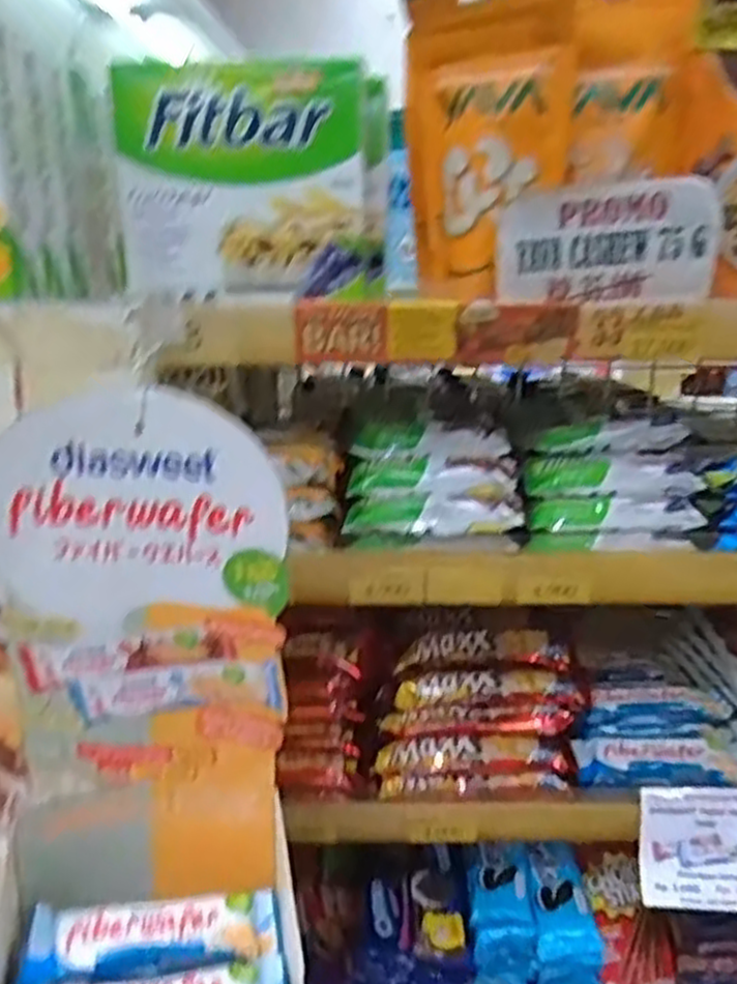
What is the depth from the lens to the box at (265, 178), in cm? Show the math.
Edge pixels: (117, 178), (387, 178)
Actual span across the line of sight ≈ 17.2 cm
Span in the image = 387 - 117 = 270 px
Focal length ≈ 780 px
Depth = focal length * actual span / span in the image = 780 * 17.2 / 270 = 49.7 cm
